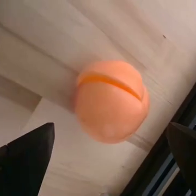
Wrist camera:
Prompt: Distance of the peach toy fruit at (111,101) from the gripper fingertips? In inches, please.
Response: About 0.9 in.

